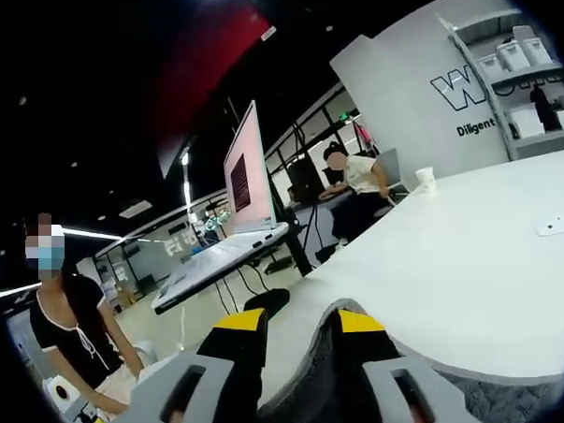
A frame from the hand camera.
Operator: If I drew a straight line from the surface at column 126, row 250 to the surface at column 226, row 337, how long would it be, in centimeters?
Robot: About 609 centimeters.
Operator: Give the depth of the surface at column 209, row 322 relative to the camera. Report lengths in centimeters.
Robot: About 204 centimeters.
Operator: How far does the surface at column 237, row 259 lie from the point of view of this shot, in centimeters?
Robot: About 29 centimeters.
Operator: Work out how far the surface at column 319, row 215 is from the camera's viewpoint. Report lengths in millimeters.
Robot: About 2028 millimeters.
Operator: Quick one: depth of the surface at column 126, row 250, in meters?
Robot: About 4.21 meters.
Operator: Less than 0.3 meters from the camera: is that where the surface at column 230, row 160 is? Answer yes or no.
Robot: No.
